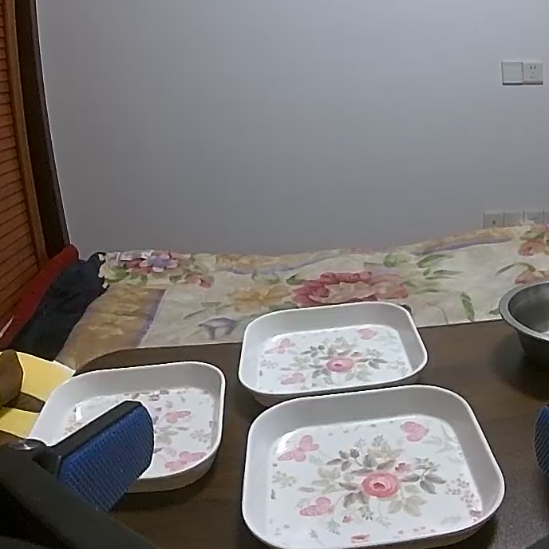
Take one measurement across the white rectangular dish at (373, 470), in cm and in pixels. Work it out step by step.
Real span ~ 15.3 cm
Opposite edges: (243, 486), (495, 459)
Span in the image = sqrt((495 - 243)**2 + (486 - 459)**2) = 253 px
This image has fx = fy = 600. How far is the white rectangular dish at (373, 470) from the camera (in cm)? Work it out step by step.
Distance = focal length * real span / span in the image = 600 * 15.3 / 253 = 36.3 cm
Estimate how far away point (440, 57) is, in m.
2.15
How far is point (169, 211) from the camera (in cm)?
232.3
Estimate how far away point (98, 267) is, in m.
1.42
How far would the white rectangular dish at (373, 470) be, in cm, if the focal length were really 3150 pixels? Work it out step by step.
Distance = focal length * real span / span in the image = 3150 * 15.3 / 253 = 190.5 cm
